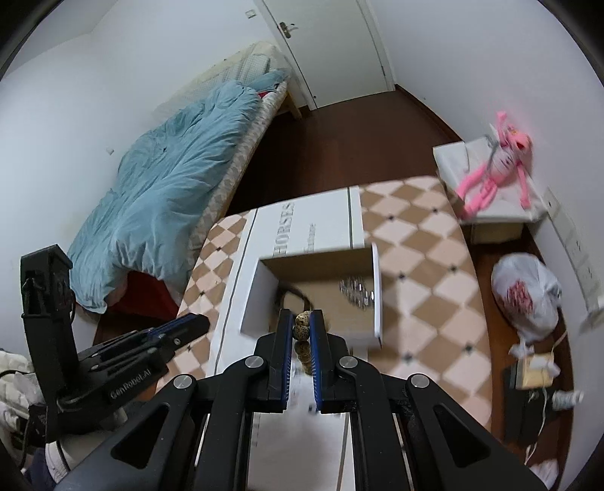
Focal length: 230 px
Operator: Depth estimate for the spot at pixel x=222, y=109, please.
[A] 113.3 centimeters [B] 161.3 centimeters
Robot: [A] 113.3 centimeters
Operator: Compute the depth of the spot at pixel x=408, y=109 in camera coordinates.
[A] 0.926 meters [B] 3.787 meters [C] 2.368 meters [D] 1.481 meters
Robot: [D] 1.481 meters
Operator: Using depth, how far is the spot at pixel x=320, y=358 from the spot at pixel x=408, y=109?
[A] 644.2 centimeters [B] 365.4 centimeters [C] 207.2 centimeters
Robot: [C] 207.2 centimeters
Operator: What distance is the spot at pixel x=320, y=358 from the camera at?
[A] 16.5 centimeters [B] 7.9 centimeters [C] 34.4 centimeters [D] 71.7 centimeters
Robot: [B] 7.9 centimeters
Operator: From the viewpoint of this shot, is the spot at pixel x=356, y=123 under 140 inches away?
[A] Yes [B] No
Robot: [A] Yes
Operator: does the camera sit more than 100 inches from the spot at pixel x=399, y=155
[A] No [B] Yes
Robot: [A] No
